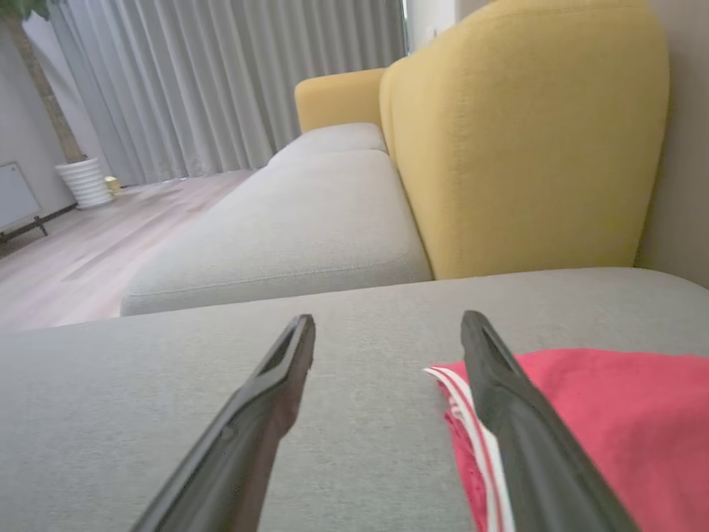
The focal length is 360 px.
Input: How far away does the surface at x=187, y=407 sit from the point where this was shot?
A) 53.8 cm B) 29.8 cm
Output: B) 29.8 cm
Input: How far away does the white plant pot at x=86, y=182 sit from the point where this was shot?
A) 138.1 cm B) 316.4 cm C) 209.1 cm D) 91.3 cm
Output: B) 316.4 cm
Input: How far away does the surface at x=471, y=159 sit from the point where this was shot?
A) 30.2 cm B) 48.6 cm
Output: B) 48.6 cm
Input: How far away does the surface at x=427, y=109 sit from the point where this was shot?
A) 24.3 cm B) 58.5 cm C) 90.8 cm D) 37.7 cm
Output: B) 58.5 cm
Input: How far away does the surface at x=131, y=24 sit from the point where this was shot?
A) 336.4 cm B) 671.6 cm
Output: A) 336.4 cm
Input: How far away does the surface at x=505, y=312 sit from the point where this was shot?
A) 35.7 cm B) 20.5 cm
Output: A) 35.7 cm
